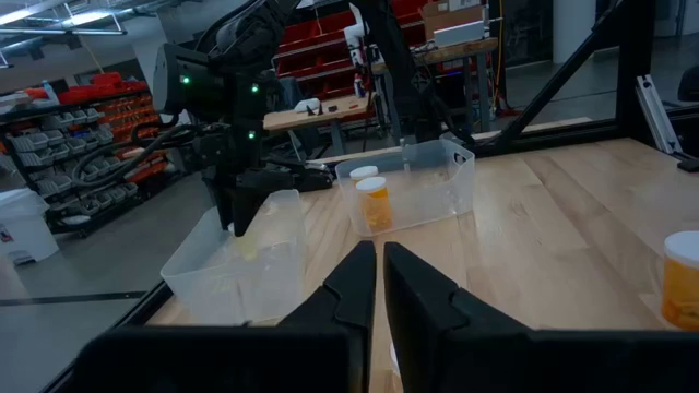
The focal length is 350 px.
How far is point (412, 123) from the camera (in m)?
0.720
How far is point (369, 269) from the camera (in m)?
0.086
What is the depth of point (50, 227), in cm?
341.8
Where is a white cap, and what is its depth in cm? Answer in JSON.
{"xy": [683, 240], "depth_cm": 28.1}
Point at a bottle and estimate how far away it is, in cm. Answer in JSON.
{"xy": [375, 203], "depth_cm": 50.9}
